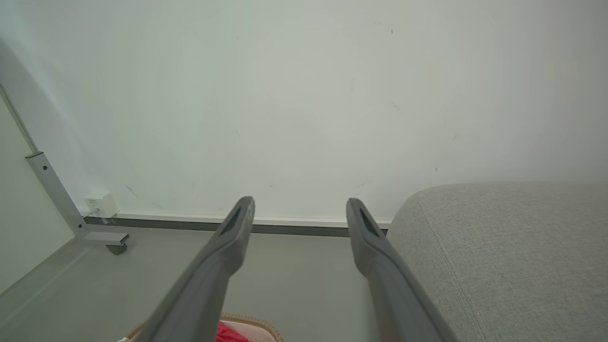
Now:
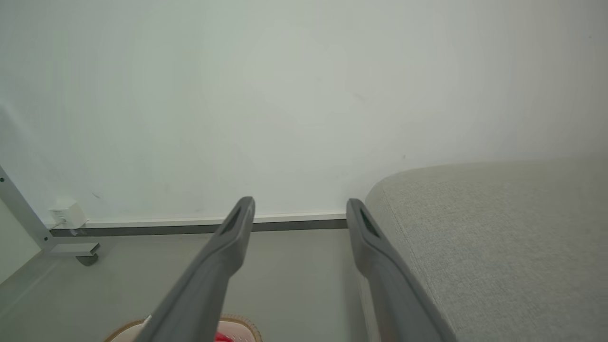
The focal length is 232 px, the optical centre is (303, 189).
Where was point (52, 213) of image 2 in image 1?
[87, 201]
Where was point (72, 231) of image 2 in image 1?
[104, 219]
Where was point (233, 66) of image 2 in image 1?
[269, 70]
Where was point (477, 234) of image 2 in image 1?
[527, 262]
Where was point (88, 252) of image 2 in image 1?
[118, 242]
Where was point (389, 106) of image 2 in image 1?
[426, 115]
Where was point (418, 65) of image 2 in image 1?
[460, 75]
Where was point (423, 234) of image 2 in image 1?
[466, 257]
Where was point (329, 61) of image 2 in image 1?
[367, 68]
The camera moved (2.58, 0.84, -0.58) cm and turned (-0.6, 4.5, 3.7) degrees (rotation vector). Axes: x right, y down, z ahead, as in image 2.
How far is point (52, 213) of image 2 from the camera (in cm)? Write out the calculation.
In image 1: (87, 201)
Lens distortion: too large to triangulate
Depth by eye ≈ 78.5 cm
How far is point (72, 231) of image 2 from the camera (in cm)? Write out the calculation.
In image 1: (104, 219)
Lens distortion: too large to triangulate
Depth by eye ≈ 85.5 cm
